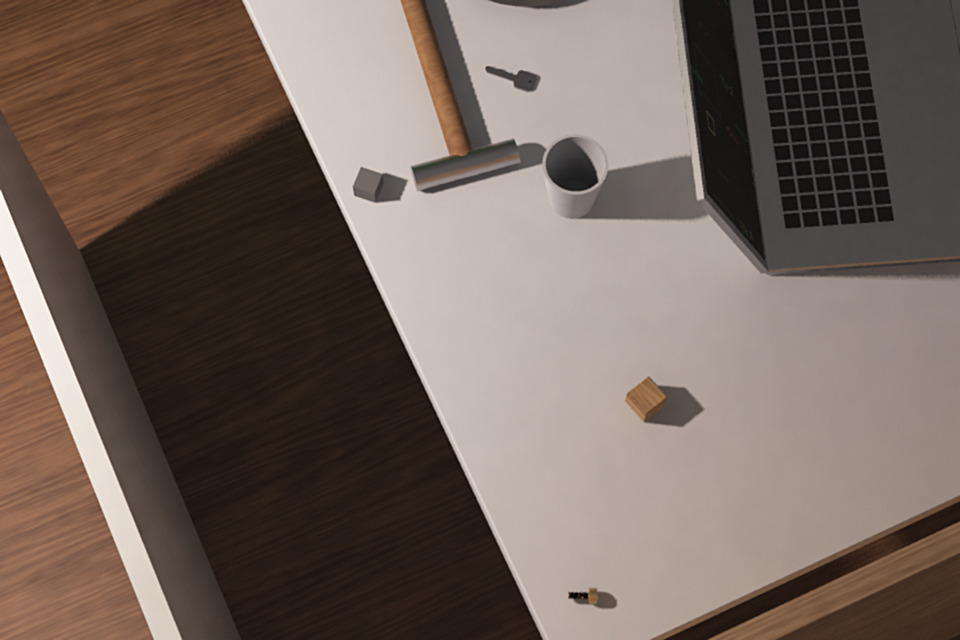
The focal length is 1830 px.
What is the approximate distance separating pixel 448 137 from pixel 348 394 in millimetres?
652

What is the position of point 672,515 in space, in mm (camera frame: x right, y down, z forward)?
(186, 189, 1769)

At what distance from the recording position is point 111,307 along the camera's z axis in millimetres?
2491

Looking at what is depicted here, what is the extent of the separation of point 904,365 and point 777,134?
0.894ft

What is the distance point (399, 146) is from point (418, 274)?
0.473 feet

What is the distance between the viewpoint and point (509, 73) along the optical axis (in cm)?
192.6

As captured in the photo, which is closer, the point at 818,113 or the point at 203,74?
the point at 818,113

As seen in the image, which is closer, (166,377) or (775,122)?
(775,122)

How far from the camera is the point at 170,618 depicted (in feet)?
4.804

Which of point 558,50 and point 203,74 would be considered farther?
point 203,74

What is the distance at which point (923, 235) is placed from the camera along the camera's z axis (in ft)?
6.083

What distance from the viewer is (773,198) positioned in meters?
1.868

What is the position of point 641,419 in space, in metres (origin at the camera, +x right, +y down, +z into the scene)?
(0.159, 0.098, 1.800)

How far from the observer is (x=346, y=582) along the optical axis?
2363 mm

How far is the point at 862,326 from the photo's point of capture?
1.834 meters

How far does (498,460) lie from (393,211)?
0.934 feet

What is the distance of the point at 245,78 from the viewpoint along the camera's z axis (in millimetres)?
2607
